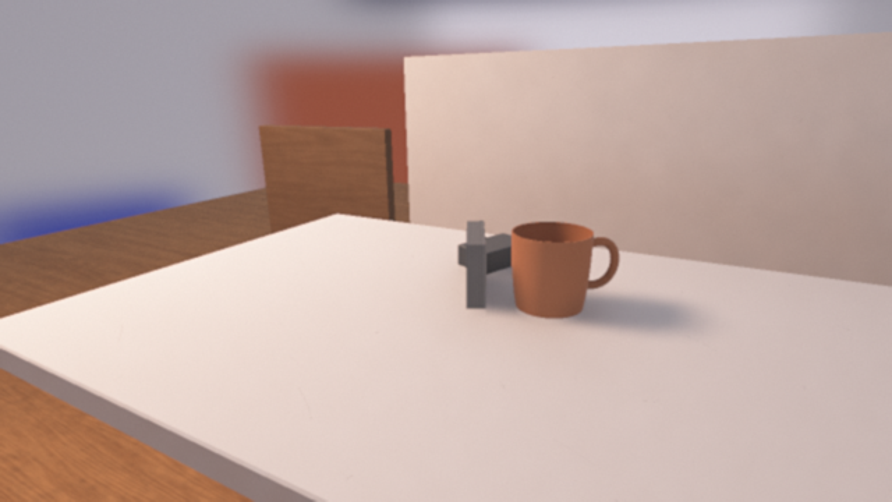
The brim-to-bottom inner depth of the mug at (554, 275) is 8.1 cm.
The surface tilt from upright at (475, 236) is 90°.
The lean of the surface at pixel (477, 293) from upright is 0°.
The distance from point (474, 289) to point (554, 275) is 9.0 cm.
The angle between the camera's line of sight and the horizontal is 17°.
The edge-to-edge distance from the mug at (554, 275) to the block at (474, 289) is 2.8 cm.
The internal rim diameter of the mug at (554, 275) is 8.4 cm.
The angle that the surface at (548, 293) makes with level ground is 85°.
